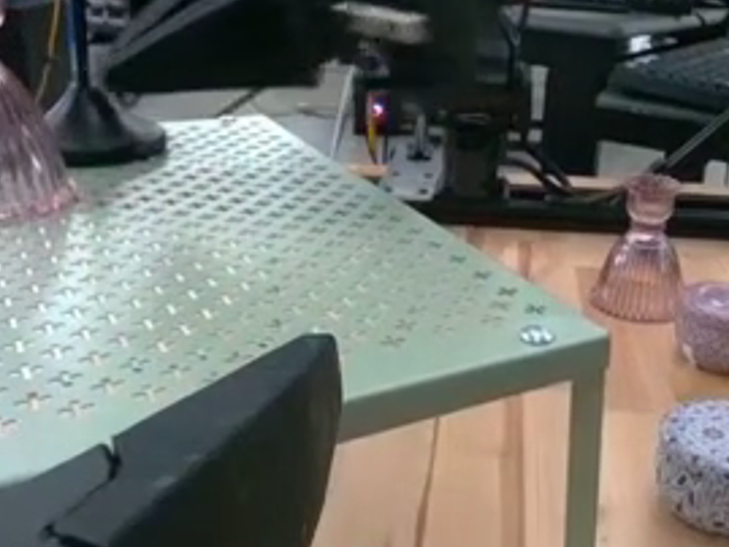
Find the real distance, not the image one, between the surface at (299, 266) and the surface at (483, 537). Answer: 17.5 cm
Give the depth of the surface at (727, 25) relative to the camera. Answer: 113.4 cm
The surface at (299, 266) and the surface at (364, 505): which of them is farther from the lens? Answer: the surface at (364, 505)
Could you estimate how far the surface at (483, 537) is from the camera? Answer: 37.0 cm
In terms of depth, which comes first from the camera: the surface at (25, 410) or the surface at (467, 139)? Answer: the surface at (25, 410)
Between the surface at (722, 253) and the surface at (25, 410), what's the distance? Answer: 57.1 cm
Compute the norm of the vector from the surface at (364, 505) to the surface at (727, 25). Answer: 99.8 cm
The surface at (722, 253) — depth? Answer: 64.7 cm
